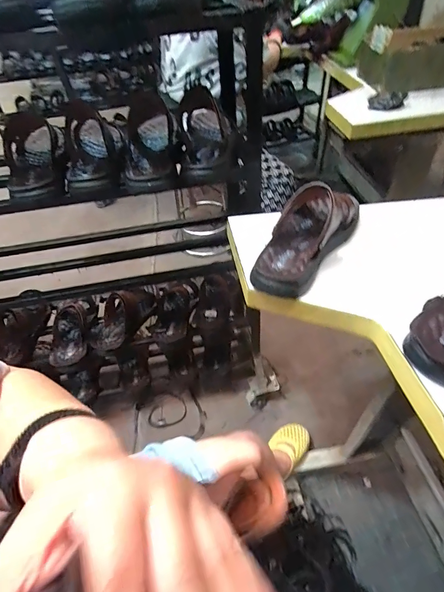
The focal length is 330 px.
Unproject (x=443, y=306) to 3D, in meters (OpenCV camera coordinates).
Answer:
(0.266, 0.013, 0.402)

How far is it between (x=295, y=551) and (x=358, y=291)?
55.5 cm

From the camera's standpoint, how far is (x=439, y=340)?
0.385m

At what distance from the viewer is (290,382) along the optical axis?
3.941ft

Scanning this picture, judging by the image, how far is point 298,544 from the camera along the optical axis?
69.7 centimetres

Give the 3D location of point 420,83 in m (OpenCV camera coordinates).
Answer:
(0.584, -0.625, 0.983)

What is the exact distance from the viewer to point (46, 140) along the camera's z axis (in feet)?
2.281

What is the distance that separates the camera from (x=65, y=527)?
5.38 inches

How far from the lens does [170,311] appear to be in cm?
95.4

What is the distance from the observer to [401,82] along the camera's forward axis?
38.77 inches

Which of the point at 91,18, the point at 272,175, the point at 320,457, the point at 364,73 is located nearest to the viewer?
the point at 91,18

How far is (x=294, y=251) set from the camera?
0.511m

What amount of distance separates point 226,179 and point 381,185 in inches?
50.19

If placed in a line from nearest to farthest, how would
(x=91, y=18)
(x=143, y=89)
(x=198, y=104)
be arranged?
(x=91, y=18) → (x=198, y=104) → (x=143, y=89)

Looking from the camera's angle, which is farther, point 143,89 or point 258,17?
point 143,89

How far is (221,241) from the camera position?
0.850 m

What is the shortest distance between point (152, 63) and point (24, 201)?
56.34 inches

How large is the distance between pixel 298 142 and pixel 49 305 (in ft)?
6.089

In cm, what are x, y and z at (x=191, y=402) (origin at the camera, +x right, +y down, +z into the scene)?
(-10.7, 36.7, 115.2)

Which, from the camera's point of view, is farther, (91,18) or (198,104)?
(198,104)

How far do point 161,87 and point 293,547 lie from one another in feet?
4.851

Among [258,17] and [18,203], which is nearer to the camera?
[258,17]

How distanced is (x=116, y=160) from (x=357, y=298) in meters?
0.500
